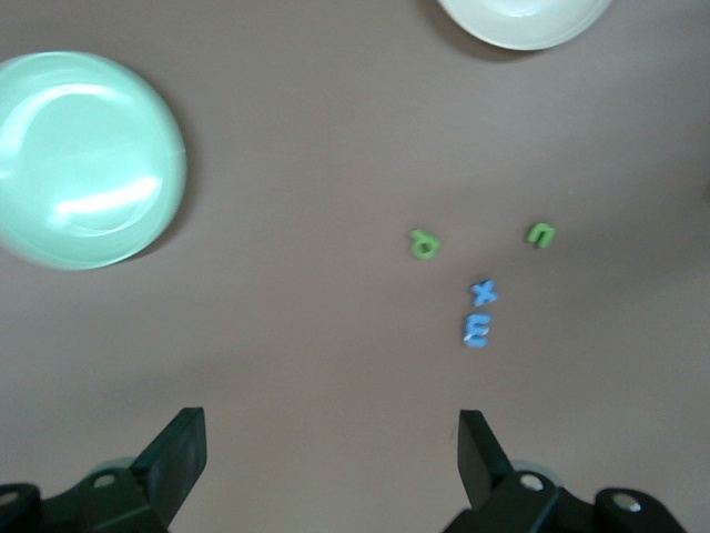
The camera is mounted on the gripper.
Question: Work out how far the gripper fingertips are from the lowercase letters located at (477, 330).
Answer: roughly 34.9 cm

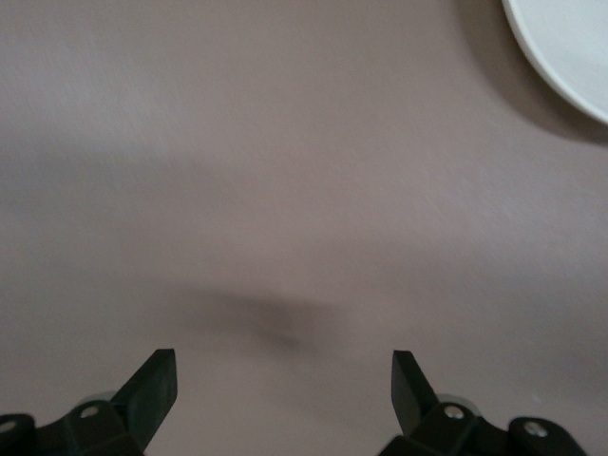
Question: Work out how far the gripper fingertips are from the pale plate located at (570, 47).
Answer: roughly 21.0 cm

